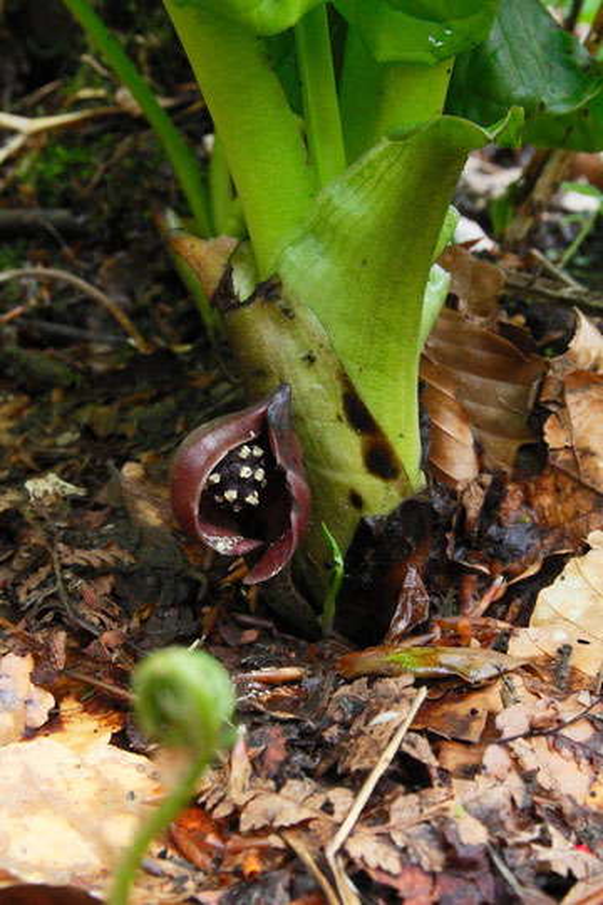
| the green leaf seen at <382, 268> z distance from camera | 37 centimeters |
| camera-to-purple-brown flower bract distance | 37 centimeters |
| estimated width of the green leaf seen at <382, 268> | 4 centimeters |
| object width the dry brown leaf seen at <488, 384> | 4 centimeters |
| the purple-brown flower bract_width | 4 centimeters |
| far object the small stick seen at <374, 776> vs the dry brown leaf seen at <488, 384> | the dry brown leaf |
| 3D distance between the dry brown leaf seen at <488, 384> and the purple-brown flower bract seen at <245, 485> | 12 centimeters |
